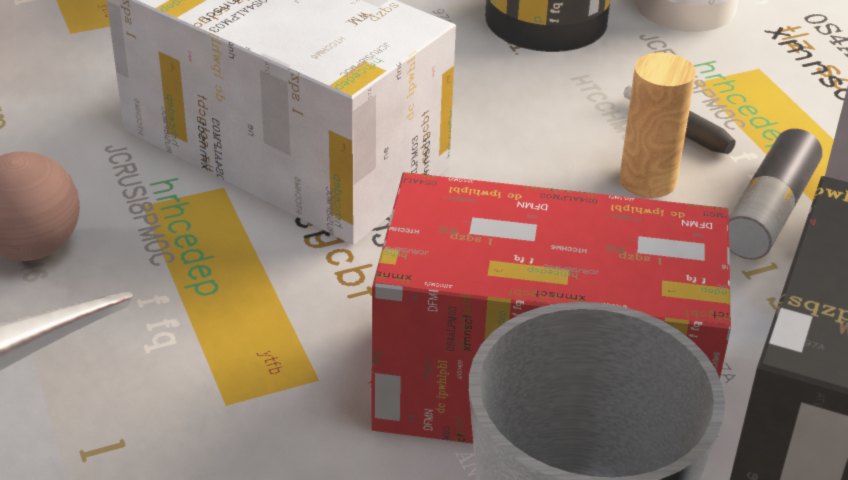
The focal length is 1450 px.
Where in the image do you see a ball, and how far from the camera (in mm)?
[35, 206], 546 mm

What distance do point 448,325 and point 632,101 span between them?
16.9cm

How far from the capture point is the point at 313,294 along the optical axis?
22.11 inches

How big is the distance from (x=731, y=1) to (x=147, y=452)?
381 millimetres

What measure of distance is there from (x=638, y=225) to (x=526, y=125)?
0.172 m

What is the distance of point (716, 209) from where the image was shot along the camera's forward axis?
19.57 inches

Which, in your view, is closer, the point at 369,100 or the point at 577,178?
the point at 369,100

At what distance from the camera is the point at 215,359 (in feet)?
1.749

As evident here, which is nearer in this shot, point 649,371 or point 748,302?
point 649,371

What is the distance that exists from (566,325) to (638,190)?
0.207 metres

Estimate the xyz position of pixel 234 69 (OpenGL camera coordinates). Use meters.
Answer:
(-0.075, 0.067, -0.572)

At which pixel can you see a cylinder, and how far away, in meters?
(656,124), 0.590 meters

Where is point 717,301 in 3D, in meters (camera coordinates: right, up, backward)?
(0.093, -0.020, -0.461)

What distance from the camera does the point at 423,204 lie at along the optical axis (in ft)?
1.624

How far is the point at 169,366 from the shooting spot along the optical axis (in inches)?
20.85

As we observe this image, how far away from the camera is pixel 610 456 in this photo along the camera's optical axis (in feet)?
1.450

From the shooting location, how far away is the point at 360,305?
0.558 m

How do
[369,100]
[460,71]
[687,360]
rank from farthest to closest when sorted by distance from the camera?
[460,71] → [369,100] → [687,360]

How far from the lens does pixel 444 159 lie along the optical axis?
2.032 ft
